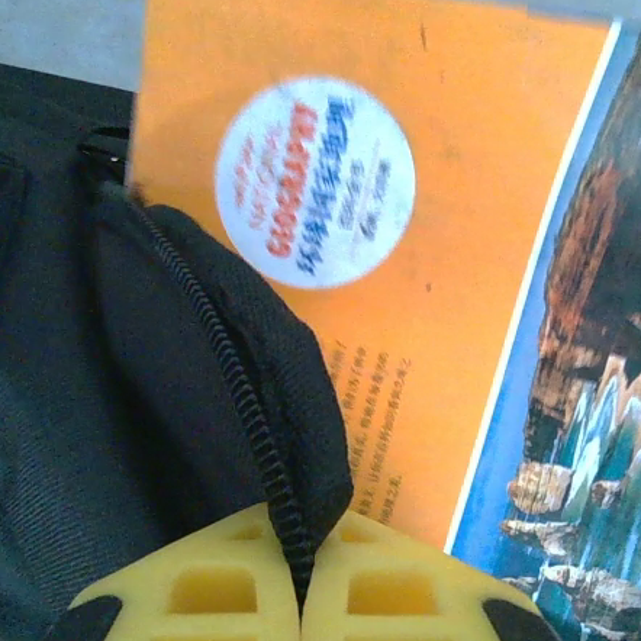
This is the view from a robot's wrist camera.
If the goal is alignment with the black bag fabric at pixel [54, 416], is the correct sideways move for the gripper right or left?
Left
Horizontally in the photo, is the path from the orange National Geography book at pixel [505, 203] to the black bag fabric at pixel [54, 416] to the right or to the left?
Left
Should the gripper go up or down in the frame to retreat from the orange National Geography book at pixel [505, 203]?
Down
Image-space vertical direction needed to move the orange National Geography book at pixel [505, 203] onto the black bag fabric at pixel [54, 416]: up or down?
Down
